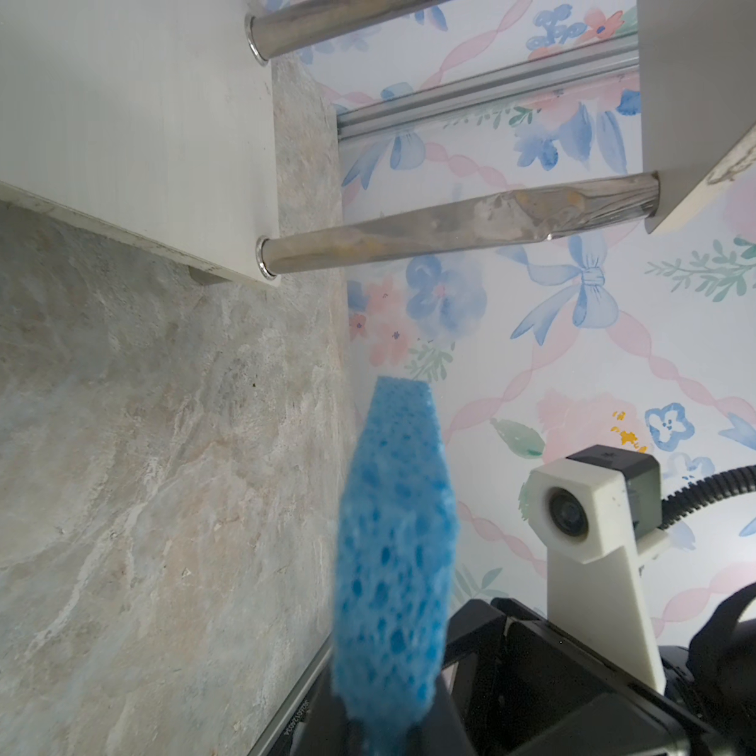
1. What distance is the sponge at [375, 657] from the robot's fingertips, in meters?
0.035m
